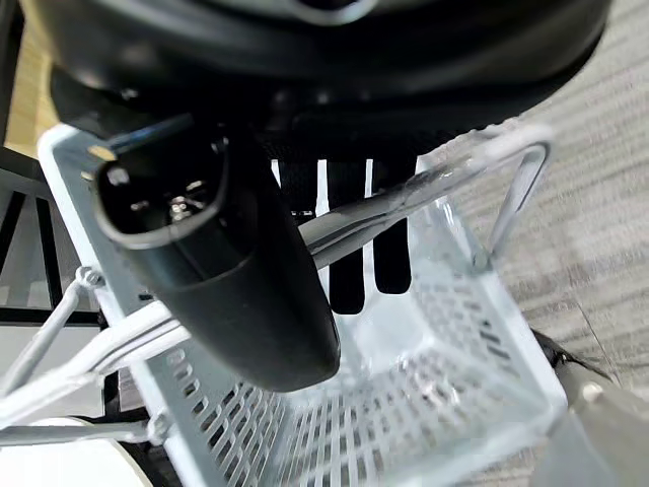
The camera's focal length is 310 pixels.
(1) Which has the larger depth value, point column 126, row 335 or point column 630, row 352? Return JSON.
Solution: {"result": "point column 630, row 352"}
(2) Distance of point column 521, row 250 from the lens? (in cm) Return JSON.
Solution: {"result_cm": 56.9}
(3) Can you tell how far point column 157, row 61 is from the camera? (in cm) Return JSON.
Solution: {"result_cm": 4.5}
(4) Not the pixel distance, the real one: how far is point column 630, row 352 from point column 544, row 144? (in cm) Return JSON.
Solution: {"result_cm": 56.7}
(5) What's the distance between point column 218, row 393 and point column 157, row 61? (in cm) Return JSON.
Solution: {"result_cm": 25.9}
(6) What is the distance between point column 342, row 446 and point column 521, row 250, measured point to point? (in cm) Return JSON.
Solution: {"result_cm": 48.0}
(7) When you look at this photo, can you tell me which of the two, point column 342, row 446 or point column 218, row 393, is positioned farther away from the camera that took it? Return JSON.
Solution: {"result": "point column 342, row 446"}
